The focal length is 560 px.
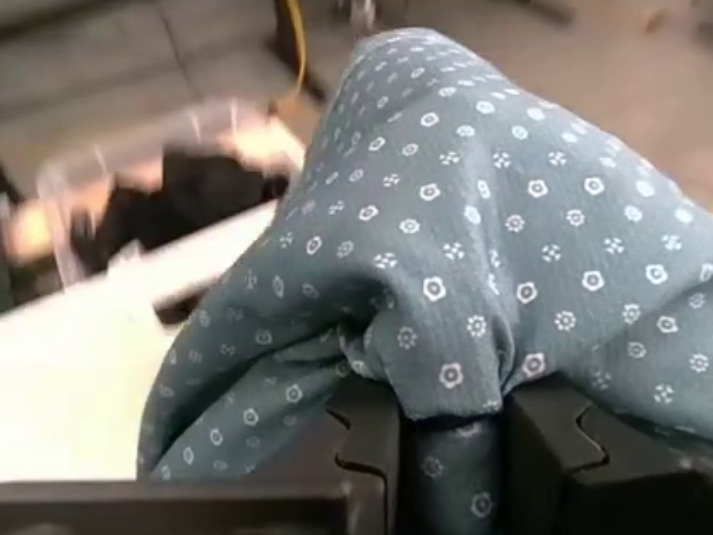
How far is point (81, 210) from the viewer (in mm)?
472

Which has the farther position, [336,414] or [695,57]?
[695,57]

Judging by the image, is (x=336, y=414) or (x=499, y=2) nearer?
(x=336, y=414)

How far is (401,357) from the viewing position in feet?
0.256

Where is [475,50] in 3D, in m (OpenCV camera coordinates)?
(0.594, -1.076, 2.706)

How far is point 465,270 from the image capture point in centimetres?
8.2

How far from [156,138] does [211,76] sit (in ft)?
7.945

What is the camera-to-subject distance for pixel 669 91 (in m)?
2.340

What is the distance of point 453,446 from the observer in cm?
7.8

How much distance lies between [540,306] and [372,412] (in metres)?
0.032

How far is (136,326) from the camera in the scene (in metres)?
0.310

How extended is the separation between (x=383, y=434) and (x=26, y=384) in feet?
0.945

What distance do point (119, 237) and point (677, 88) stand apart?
8.566 feet

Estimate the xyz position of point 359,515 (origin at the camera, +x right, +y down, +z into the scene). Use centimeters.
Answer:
(0.0, 1.7, 4.0)

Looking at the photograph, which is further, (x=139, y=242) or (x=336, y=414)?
(x=139, y=242)

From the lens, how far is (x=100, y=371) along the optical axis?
31.3 centimetres

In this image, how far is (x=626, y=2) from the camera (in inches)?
116.90

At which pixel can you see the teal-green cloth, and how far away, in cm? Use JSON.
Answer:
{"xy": [453, 407], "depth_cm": 7.7}
